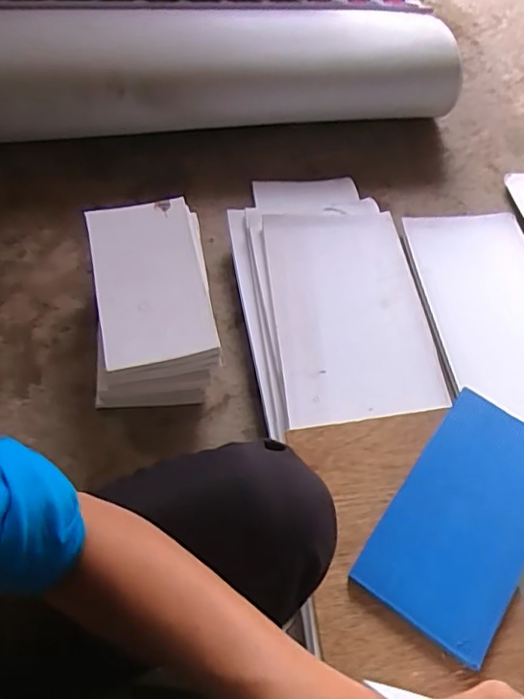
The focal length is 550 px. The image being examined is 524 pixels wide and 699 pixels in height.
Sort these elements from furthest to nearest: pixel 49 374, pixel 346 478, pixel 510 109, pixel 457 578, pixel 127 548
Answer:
1. pixel 510 109
2. pixel 49 374
3. pixel 346 478
4. pixel 457 578
5. pixel 127 548

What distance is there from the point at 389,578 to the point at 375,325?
0.346 meters

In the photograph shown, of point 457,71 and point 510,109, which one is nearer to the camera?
point 457,71

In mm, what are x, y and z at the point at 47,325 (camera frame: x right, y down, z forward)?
(-341, -39, 882)

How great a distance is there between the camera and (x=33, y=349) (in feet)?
2.799

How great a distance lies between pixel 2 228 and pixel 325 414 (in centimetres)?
66.6

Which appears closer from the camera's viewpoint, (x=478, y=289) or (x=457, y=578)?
(x=457, y=578)

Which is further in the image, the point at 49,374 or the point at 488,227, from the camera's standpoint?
the point at 488,227

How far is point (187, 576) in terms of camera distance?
0.306 m

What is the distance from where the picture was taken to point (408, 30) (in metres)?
1.088

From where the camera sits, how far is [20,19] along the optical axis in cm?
109.7

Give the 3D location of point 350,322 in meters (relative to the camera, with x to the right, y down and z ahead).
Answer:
(0.128, -0.040, 0.802)

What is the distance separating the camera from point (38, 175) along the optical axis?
1.063 meters

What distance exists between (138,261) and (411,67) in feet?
1.969

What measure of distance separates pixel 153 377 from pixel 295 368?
19.5cm

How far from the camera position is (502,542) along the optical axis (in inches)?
24.06

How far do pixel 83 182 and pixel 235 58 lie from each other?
37.8 centimetres

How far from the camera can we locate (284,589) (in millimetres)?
354

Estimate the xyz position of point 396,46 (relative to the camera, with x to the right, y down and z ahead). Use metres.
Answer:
(0.249, -0.558, 1.022)

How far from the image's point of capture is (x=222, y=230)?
0.988 meters

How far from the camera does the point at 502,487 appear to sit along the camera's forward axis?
643 mm

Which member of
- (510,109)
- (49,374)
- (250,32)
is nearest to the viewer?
(49,374)

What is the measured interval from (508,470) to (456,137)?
0.786 m
